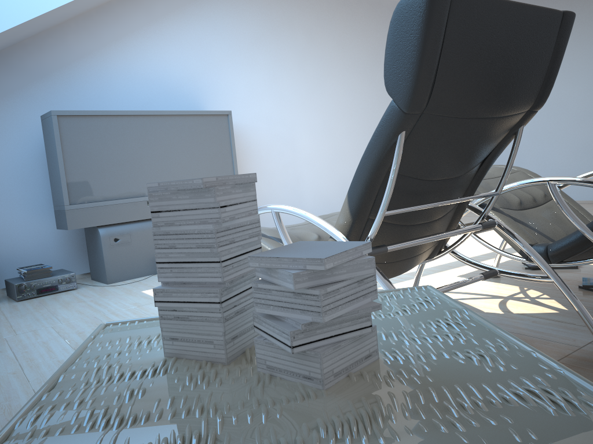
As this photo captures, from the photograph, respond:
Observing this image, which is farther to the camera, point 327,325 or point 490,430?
point 327,325

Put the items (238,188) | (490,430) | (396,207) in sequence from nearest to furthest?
(490,430) → (238,188) → (396,207)

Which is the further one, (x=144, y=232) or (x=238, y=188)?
(x=144, y=232)

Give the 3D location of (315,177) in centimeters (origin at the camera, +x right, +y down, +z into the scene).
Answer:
(24, -55, 624)

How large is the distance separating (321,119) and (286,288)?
5.74 metres

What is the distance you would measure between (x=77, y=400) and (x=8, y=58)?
4497 mm

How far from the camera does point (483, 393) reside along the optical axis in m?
0.63

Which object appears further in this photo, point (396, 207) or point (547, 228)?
point (547, 228)

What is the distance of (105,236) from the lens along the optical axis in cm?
428

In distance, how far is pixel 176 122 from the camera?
473 cm

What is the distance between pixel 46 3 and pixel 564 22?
3.65m

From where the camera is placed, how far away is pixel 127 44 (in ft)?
16.1

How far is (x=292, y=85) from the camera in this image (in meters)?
6.01

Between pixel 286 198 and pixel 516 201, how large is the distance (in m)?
3.63

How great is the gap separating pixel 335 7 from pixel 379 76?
1050 millimetres

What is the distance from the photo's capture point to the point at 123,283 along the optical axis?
4.26 metres

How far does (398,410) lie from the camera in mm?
605

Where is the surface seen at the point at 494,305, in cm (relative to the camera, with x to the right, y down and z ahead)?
(103, 44, 267)

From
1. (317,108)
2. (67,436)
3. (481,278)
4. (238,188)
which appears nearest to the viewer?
(67,436)

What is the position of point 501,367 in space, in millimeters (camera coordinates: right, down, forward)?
(274, 196, 688)

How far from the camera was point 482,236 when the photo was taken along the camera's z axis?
4880mm

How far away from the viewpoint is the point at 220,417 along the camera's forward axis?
0.62 m

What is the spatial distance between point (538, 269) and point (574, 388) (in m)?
3.02
